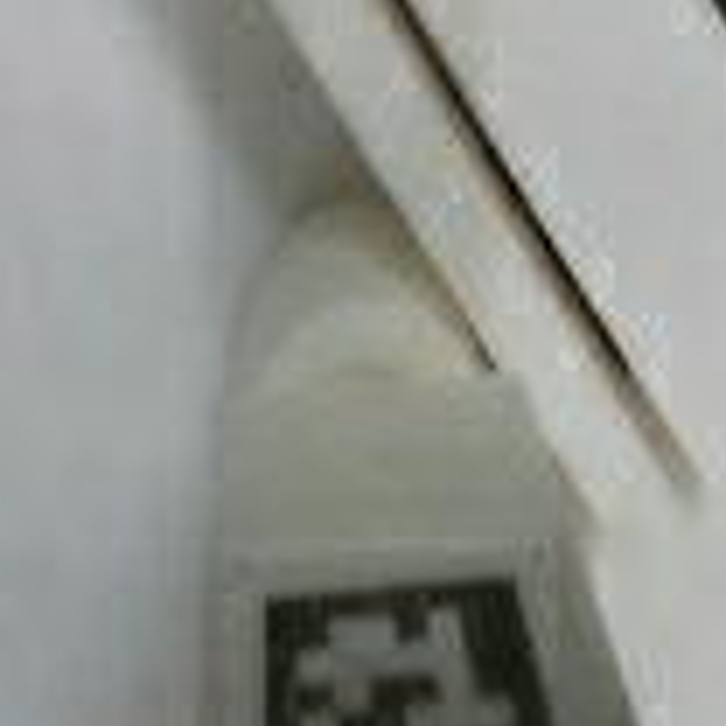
Operator: Is the spot at <680, 219> more distant from the camera than 300 mm? Write 1 for yes and 0 for no.
Robot: 0
Operator: Check if the spot at <80, 575> is closer to camera than the spot at <401, 184>. Write 1 for yes and 0 for no.
Robot: 0
Operator: How far away does the spot at <443, 66> sit from the point where this was shot? (Unit: mm) Just the number.
Robot: 115
Operator: So how far is the spot at <345, 310> from the spot at <680, 219>? (Unit: mm) Just the number.
Robot: 35
Operator: I'd like the distance from the camera to the spot at <527, 268>. (Unit: mm) Just the number.
Robot: 116
Operator: Camera distance of the spot at <345, 310>? (Unit: mm) Just the number.
Robot: 119
Operator: Give an estimate of the distance between the spot at <80, 575> and the spot at <401, 184>. (Unit: mm) Just the number.
Robot: 62
Operator: Estimate the camera's range to the spot at <373, 247>. (Unit: mm) Just the number.
Robot: 127
